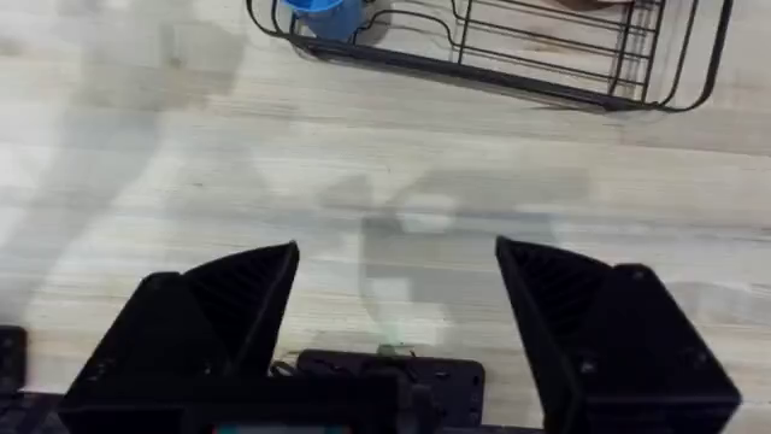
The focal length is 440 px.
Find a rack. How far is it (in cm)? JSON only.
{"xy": [587, 59], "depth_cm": 46.0}
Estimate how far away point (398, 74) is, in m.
0.465
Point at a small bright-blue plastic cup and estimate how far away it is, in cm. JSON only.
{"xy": [330, 17], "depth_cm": 39.0}
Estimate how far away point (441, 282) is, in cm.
47.4
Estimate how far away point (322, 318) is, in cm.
47.7
